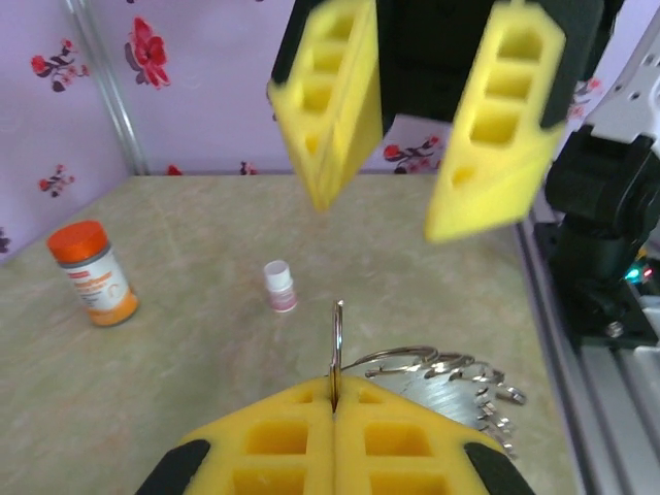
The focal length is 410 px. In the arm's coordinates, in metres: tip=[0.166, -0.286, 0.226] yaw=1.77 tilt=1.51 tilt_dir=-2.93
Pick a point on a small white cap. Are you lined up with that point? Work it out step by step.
Small white cap: at (278, 275)
Where the gripper would land if lowered straight down: below the image
Error right in the image ≈ -0.080 m
Error up in the image ≈ 0.266 m
Image right, in the arm's axes = (cos(yaw), sin(yaw)) = (cos(1.77), sin(1.77)) = (-0.198, 0.980)
Image up, in the arm's axes = (-sin(yaw), cos(yaw)) = (-0.980, -0.198)
Move = error right · image right + error up · image up = -0.080 · (-0.198, 0.980) + 0.266 · (-0.980, -0.198) = (-0.245, -0.131) m
Goal = tip + move = (0.166, -0.286) + (-0.245, -0.131) = (-0.079, -0.417) m
Length of the move = √((-0.245)² + (-0.131)²) = 0.278 m
Lined up (within 0.02 m)? 0.278 ≥ 0.02, so no
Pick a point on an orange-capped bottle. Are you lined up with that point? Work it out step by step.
Orange-capped bottle: at (80, 248)
Where the gripper would land if lowered straight down: below the image
Error right in the image ≈ -0.265 m
Error up in the image ≈ 0.261 m
Image right, in the arm's axes = (cos(yaw), sin(yaw)) = (cos(1.77), sin(1.77)) = (-0.198, 0.980)
Image up, in the arm's axes = (-sin(yaw), cos(yaw)) = (-0.980, -0.198)
Move = error right · image right + error up · image up = -0.265 · (-0.198, 0.980) + 0.261 · (-0.980, -0.198) = (-0.203, -0.311) m
Goal = tip + move = (0.166, -0.286) + (-0.203, -0.311) = (-0.037, -0.597) m
Length of the move = √((-0.203)² + (-0.311)²) = 0.371 m
Lined up (within 0.02 m)? 0.371 ≥ 0.02, so no
